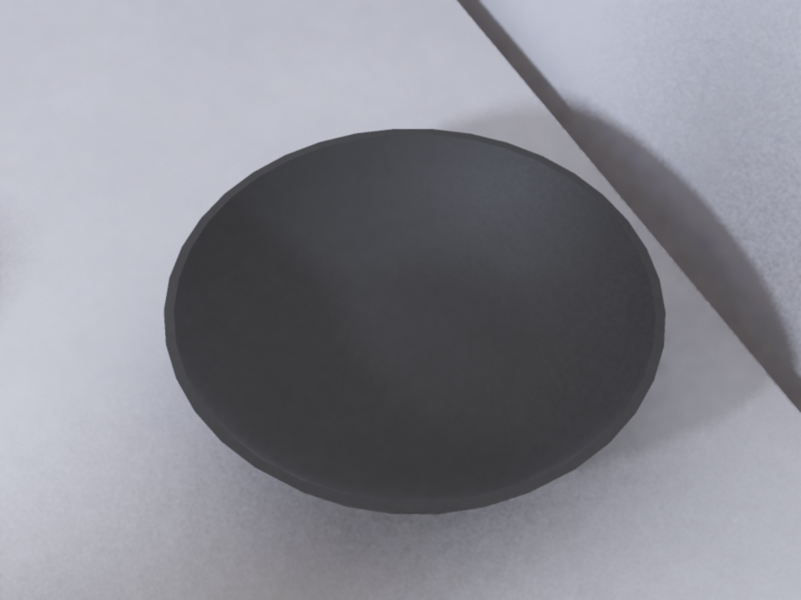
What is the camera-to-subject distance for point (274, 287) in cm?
40.5

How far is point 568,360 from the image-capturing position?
388mm

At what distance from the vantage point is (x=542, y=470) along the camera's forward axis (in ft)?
1.13

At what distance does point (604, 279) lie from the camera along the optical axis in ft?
1.29

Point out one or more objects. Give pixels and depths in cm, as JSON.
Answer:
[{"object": "bowl", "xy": [414, 320], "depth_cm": 40.5}]

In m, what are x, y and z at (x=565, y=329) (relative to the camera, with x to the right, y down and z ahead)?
(0.053, 0.010, 0.395)

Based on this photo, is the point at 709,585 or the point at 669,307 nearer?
the point at 709,585

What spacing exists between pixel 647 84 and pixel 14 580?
0.872 ft

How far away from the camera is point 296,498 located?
36.5 centimetres

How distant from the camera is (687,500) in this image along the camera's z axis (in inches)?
14.37

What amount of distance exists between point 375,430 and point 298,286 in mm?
62

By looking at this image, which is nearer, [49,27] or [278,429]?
[278,429]

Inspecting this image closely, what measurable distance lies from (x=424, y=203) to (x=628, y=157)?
9.0 centimetres

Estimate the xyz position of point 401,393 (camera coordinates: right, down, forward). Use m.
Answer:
(0.000, 0.030, 0.385)

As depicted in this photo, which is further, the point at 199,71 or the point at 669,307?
the point at 199,71

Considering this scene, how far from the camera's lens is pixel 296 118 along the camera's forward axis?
1.563 ft

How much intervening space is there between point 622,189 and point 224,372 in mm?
185

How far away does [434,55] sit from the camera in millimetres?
502
